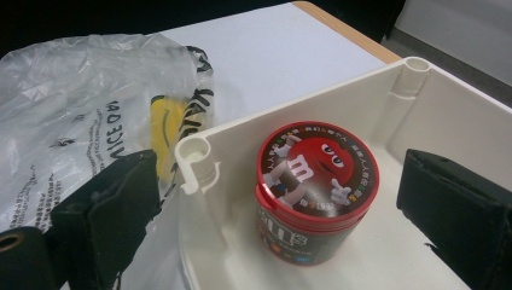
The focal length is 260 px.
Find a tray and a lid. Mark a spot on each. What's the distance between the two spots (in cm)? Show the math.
Tray: at (406, 105), depth ≈ 21.0 cm
Lid: at (316, 186), depth ≈ 12.8 cm
Offset across the image ≈ 10.5 cm
Depth offset = 21.0 − 12.8 = 8.2 cm
Total distance = √(offset across the image² + depth offset²) = √(10.5² + 8.2²) = 13.3 cm
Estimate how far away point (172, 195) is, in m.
0.16
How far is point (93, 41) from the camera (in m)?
0.27
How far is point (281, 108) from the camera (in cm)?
16.0
